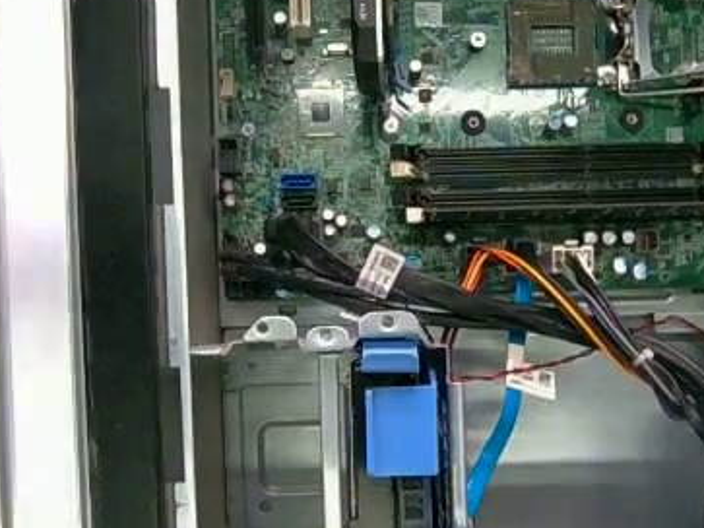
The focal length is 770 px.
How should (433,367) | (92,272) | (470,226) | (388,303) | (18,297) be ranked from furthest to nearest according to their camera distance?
(18,297), (470,226), (388,303), (433,367), (92,272)

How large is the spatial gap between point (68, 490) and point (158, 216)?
225mm

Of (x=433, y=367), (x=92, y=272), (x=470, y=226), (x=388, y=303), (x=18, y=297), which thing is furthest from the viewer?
(x=18, y=297)

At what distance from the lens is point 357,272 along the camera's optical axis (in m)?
0.30

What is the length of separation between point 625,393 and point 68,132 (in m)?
0.28

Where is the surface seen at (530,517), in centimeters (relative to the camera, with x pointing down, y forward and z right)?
(12.6, 36.8, 8.9)

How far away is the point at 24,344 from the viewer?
38.8cm

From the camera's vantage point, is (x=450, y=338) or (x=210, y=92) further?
(x=210, y=92)

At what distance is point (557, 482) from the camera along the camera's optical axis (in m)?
0.37

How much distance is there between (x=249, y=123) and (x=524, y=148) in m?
0.13

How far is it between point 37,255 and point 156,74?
20.5cm

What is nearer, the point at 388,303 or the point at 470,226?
the point at 388,303

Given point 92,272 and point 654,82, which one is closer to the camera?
point 92,272

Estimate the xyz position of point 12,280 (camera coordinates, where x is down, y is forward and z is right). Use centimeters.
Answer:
(0.9, 39.1, -16.7)

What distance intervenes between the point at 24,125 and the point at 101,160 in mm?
212

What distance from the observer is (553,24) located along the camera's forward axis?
1.213 feet

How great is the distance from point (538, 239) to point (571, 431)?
3.87 inches

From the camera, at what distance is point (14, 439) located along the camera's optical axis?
384 millimetres

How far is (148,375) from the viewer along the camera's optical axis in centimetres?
20.7

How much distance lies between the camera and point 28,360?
1.270ft

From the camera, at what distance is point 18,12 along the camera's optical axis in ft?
1.32

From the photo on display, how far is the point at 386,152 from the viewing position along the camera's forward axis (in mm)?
368

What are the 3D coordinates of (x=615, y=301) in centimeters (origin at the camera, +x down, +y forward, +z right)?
(1.8, 36.3, 12.7)
